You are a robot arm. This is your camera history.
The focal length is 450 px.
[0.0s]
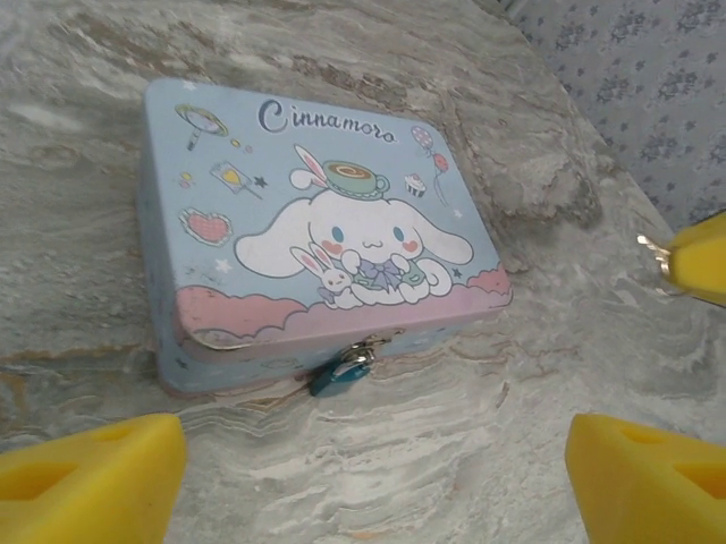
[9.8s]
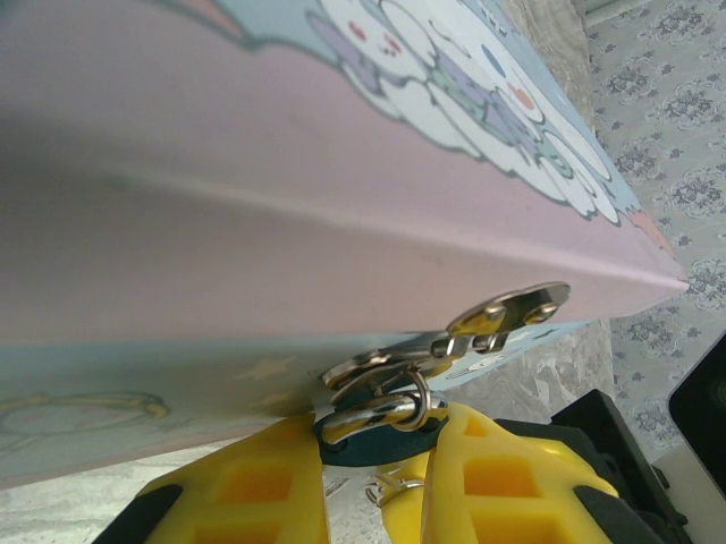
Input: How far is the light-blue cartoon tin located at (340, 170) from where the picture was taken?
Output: 4.2 centimeters
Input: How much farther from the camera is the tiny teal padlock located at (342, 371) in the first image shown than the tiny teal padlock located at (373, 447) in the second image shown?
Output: 13.2 centimeters
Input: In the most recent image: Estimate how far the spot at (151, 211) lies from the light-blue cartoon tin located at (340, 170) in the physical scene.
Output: 1.7 centimeters
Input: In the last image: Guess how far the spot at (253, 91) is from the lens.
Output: 3.9 centimeters
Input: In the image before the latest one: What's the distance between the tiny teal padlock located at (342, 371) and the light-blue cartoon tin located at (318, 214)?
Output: 7.8 centimeters
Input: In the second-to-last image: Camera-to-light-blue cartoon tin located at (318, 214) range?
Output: 19.8 centimeters
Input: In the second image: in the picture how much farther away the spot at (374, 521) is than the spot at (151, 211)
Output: 18.1 centimeters
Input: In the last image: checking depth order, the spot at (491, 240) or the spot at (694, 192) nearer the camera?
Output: the spot at (491, 240)
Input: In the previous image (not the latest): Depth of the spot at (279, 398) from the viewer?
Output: 22.8 centimeters
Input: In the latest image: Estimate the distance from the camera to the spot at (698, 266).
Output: 52.7 centimeters
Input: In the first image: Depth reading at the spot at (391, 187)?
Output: 23.5 centimeters
